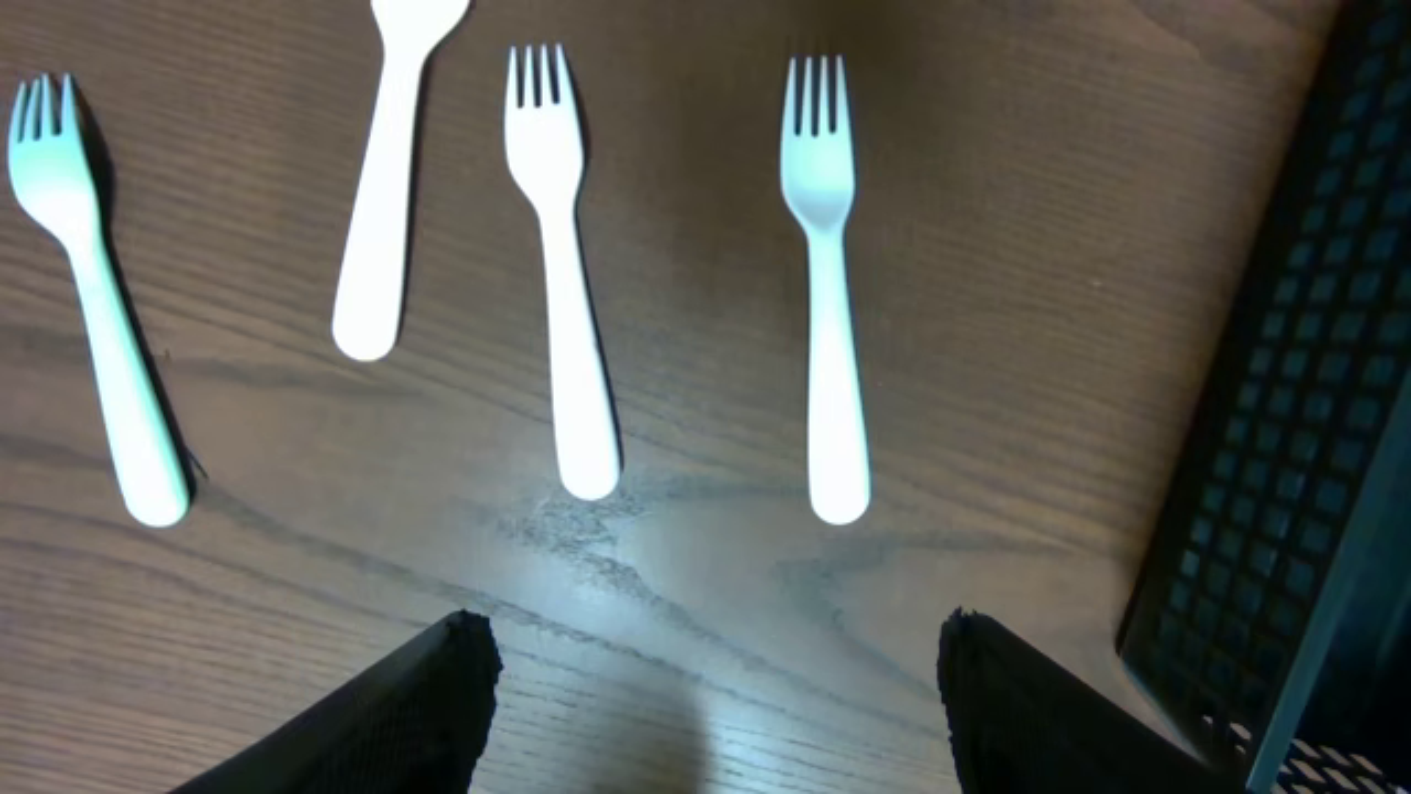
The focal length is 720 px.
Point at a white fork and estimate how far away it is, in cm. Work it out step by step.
Position in the image: (816, 151)
Opposite edges: (811, 58), (835, 522)
Apparent size = sqrt((835 - 811)**2 + (522 - 58)**2) = 465 px
Physical size ~ 16.5 cm
Depth = focal length * physical size / apparent size = 720 * 16.5 / 465 = 25.5 cm
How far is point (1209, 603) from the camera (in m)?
0.232
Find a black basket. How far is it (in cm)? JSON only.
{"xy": [1266, 627], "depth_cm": 20.5}
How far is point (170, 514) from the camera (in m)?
0.259
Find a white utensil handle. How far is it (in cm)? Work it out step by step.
Position in the image: (841, 477)
Opposite edges: (825, 234), (842, 522)
Apparent size = sqrt((842 - 825)**2 + (522 - 234)**2) = 289 px
Physical size ~ 10.5 cm
Depth = focal length * physical size / apparent size = 720 * 10.5 / 289 = 26.2 cm
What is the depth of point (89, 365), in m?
0.256
